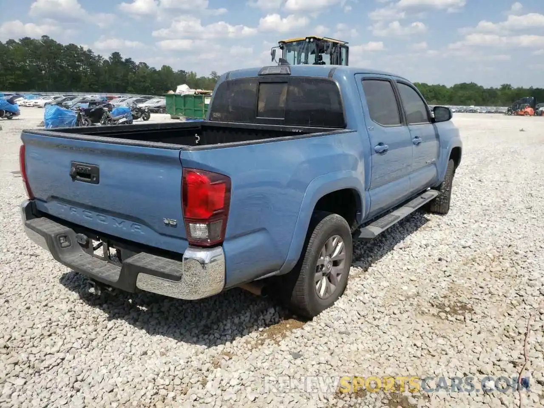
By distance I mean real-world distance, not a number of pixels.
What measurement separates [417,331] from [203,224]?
79.1 inches

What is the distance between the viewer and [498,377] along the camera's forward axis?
9.34 feet

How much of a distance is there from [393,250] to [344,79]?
222 cm

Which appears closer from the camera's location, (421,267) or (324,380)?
(324,380)

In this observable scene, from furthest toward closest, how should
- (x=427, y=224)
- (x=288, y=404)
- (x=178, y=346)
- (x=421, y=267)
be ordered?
(x=427, y=224) > (x=421, y=267) > (x=178, y=346) > (x=288, y=404)

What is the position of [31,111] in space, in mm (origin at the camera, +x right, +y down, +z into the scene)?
(-20841, -8053, 37000)

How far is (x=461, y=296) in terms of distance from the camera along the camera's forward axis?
3973mm

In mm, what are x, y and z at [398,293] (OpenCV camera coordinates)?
(1195, 841, 4031)

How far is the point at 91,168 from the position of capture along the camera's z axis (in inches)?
113

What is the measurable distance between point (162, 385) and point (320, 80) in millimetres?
2928

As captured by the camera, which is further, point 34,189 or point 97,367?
point 34,189

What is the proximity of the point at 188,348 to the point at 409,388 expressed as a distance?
60.9 inches

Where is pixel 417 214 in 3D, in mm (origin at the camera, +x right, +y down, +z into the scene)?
(2283, 163, 6691)

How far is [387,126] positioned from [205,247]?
8.55ft

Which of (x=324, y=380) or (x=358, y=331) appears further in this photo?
(x=358, y=331)

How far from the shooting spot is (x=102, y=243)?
316 cm

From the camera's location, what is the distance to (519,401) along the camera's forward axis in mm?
2619

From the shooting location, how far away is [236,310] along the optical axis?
3.66 metres

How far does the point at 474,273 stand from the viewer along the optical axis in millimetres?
4465

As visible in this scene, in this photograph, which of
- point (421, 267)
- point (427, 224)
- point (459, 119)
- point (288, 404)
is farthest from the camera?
point (459, 119)

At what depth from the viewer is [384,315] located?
143 inches

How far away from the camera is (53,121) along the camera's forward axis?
16.4m

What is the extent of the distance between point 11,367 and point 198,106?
2666cm
